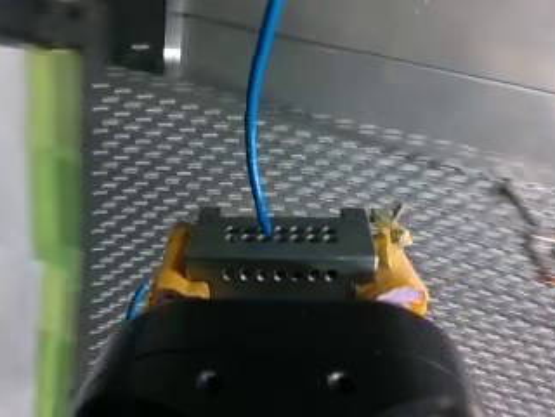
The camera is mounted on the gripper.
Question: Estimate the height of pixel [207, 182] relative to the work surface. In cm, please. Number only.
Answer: 0.0

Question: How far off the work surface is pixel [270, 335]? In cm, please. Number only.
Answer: 36.0

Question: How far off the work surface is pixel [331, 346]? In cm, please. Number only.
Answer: 36.1

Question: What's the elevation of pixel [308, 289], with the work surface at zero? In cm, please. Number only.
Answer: 32.3

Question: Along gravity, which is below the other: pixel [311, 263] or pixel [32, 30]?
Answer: pixel [32, 30]

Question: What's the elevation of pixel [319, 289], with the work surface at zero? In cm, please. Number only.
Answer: 32.2

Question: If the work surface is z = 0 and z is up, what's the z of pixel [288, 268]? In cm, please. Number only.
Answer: 32.3

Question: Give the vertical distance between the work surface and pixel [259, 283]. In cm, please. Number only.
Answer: 32.4

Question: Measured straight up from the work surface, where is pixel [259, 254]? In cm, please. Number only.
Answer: 32.3

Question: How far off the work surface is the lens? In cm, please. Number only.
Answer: 42.7

